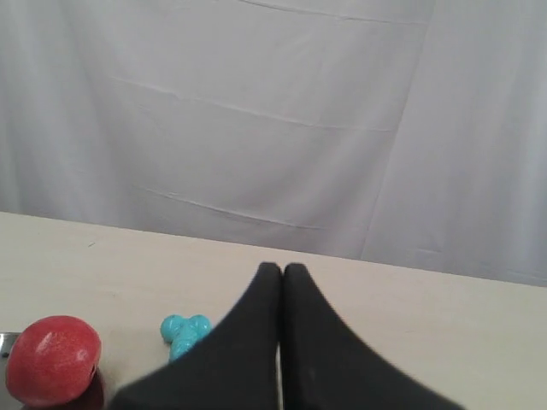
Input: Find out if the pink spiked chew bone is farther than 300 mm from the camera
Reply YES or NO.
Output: Not in the image.
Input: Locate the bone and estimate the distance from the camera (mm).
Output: (182,334), 484 mm
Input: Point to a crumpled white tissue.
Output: Can't see any crumpled white tissue.
